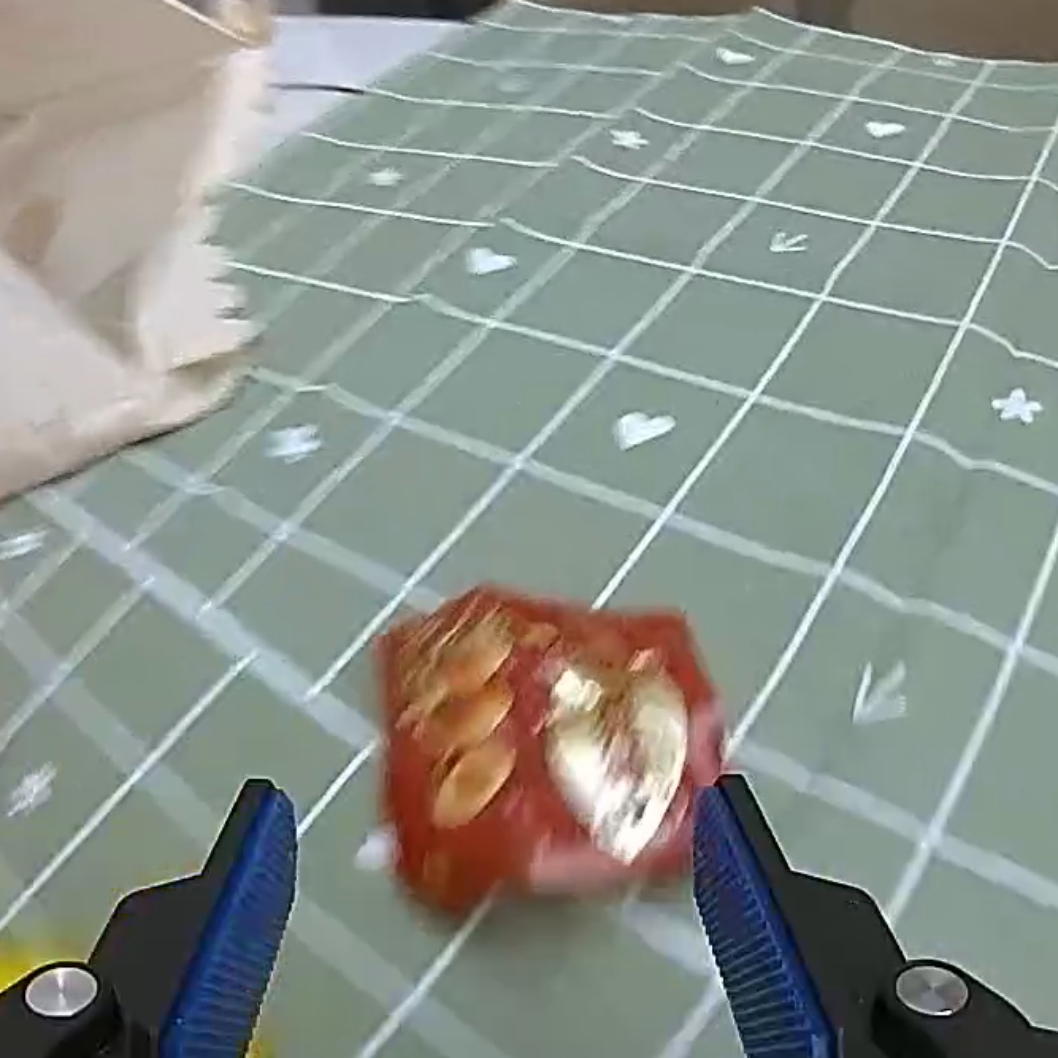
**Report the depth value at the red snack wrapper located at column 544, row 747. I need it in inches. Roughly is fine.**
7 in

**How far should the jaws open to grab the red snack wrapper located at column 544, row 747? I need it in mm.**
70 mm

